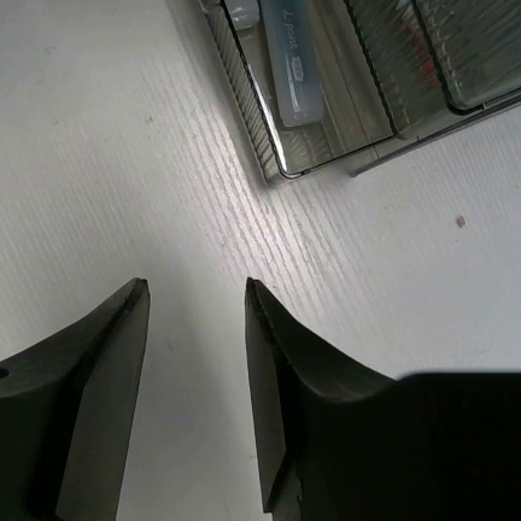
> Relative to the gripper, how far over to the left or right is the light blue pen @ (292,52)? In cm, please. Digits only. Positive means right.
4.5
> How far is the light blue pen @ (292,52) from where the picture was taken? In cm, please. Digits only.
24.8
